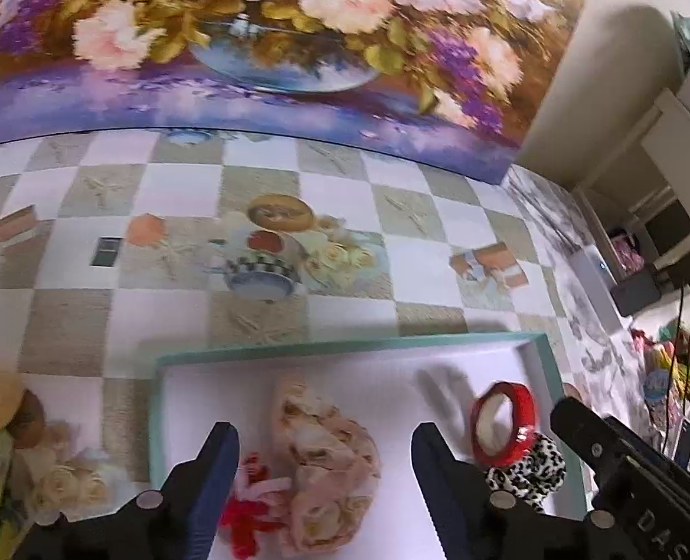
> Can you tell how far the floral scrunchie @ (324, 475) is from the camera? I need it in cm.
roughly 15.1 centimetres
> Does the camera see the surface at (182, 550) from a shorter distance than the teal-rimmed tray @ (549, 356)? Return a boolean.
true
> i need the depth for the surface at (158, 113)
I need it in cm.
roughly 28.0 centimetres
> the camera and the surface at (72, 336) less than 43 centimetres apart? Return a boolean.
true
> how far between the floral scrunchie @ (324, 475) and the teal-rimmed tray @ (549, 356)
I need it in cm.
roughly 21.5 centimetres
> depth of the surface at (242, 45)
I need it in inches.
roughly 10.2 inches
